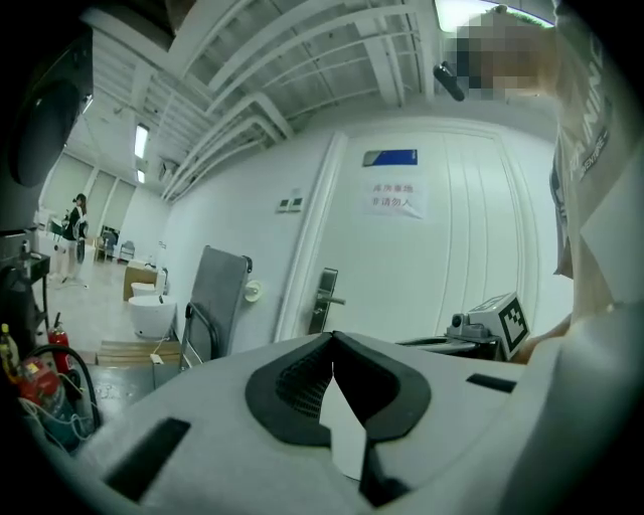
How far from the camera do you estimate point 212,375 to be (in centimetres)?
4.8

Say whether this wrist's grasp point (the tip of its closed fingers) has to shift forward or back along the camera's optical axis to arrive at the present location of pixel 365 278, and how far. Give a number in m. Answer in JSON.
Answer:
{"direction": "forward", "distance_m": 0.517}

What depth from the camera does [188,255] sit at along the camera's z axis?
5.333 feet

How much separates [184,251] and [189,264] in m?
0.446

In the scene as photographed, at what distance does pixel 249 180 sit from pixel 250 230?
0.612 m

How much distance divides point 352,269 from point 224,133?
1.895m

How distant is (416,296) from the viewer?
524 millimetres

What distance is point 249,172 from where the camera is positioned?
134.5cm

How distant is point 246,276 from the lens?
0.692m

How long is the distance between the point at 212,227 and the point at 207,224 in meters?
0.210

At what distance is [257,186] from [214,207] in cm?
80.7

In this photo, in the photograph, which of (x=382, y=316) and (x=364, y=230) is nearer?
(x=382, y=316)

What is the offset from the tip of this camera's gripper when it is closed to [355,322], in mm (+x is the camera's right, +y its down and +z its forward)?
(112, 222, 491)

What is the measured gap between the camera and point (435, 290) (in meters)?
0.497

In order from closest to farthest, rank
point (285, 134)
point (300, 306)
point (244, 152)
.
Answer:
1. point (300, 306)
2. point (285, 134)
3. point (244, 152)

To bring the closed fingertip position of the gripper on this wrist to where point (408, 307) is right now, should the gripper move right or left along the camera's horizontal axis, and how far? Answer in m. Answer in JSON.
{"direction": "right", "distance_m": 0.302}

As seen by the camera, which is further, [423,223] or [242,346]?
[242,346]

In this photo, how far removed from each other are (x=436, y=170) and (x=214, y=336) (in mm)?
1396

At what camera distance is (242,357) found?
68mm

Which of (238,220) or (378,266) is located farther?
(238,220)

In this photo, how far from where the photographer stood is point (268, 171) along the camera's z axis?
117.1cm

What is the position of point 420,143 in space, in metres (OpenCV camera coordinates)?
(0.510, -0.622, 0.644)

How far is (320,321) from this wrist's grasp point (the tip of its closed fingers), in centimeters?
60.1

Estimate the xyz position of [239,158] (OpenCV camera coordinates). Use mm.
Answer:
(-1109, -1254, 1593)

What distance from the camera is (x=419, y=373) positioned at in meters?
0.050

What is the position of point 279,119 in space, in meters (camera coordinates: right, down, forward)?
(-0.400, -1.153, 0.989)

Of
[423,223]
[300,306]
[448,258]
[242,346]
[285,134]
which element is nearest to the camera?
[448,258]
